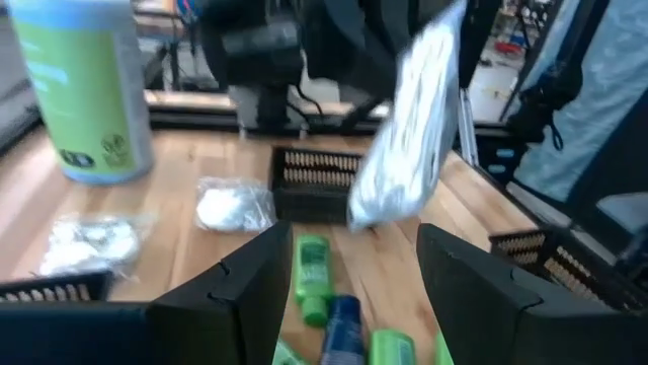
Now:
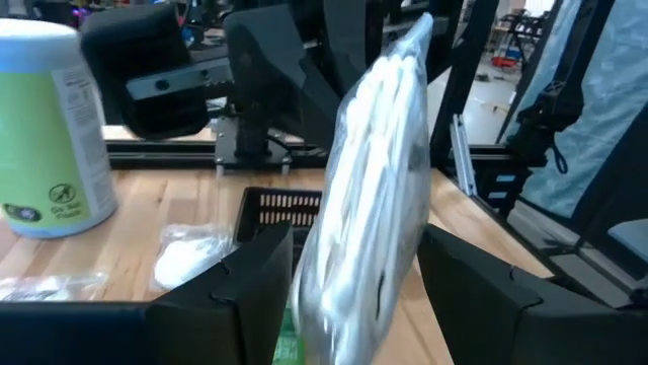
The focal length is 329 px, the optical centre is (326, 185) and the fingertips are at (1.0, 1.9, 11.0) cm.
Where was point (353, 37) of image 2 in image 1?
[399, 11]
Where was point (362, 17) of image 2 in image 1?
out of view
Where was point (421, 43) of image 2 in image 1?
[459, 14]
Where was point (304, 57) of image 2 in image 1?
[364, 25]
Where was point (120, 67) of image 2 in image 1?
[220, 25]
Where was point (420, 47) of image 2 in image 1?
[458, 18]
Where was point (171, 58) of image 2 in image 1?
[253, 20]
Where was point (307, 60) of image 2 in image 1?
[366, 28]
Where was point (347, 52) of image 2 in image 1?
[394, 23]
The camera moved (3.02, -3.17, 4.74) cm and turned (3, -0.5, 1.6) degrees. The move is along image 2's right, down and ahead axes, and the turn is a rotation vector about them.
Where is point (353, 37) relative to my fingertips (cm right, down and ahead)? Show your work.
Match in image 1: (399, 11)
Lens distortion: small
With the camera's turn undone = (399, 11) rotated by (-3, 0.5, -1.6) degrees = (396, 30)
Shift in x = 396 - 353 = 43 px
Pixels from centre = 396 - 326 = 70 px
Depth = (focal length · move right - pixels from centre · move ahead) / shift = (329 · 3.02 - 70 · 4.74) / 43 = (993.58 - 331.8) / 43 = 661.78 / 43 = 15.4 cm
Right of the camera = (x - centre x) · depth / focal length = (353 - 326) · 15.4 / 329 = 1.3 cm
Down from the camera = (y - centre y) · depth / focal length = (37 - 185) · 15.4 / 329 = -6.9 cm
From the fingertips = (right, down, depth) - fingertips = (1.3, -6.9, 15.4) - (1.0, 1.9, 11.0) = (0.3, -8.8, 4.4) cm
Between the fingers? no
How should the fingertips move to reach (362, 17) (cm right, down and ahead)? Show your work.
Match in image 1: out of view, so can't triangulate
Depth ≈ 15.2 cm
Right of the camera = (x - centre x) · depth / focal length = (362 - 326) · 15.2 / 329 = 1.7 cm
Down from the camera = (y - centre y) · depth / focal length = (17 - 185) · 15.2 / 329 = -7.8 cm
From the fingertips = (right, down, depth) - fingertips = (1.7, -7.8, 15.2) - (1.0, 1.9, 11.0) = (0.7, -9.7, 4.2) cm
Between the fingers? no
